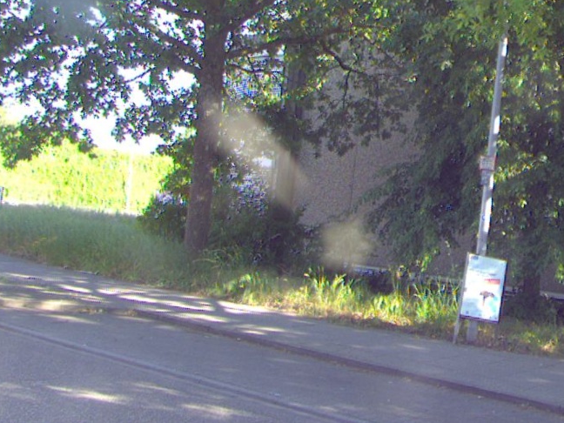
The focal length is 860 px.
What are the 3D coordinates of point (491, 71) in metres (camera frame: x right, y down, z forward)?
(3.31, -2.14, 13.35)

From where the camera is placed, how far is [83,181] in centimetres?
8070

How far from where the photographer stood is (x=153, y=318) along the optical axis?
40.3 ft

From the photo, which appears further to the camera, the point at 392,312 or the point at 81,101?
the point at 81,101

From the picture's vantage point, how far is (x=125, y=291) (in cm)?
1467

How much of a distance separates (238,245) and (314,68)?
22.3 ft

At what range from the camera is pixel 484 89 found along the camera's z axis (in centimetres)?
1304

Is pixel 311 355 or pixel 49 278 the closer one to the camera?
pixel 311 355

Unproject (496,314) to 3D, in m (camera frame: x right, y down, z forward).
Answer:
(3.04, 1.41, 11.87)

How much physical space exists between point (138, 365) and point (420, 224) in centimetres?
643

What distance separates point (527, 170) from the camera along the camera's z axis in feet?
44.3

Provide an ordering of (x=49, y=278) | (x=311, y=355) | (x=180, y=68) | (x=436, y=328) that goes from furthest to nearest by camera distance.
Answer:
(x=180, y=68), (x=49, y=278), (x=436, y=328), (x=311, y=355)

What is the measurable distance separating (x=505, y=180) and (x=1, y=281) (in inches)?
313

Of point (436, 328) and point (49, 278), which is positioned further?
point (49, 278)

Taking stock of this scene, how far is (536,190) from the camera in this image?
1374 cm

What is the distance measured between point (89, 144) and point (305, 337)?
35.9 ft

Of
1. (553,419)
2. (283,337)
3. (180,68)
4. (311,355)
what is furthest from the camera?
(180,68)

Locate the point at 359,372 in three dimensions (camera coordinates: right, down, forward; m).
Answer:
(0.88, 1.74, 9.54)

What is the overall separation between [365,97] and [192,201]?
29.6 feet

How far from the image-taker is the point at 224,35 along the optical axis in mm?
17295

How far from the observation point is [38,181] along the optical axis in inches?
3028

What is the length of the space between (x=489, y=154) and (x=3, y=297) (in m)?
6.94

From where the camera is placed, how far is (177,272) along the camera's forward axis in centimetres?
1653
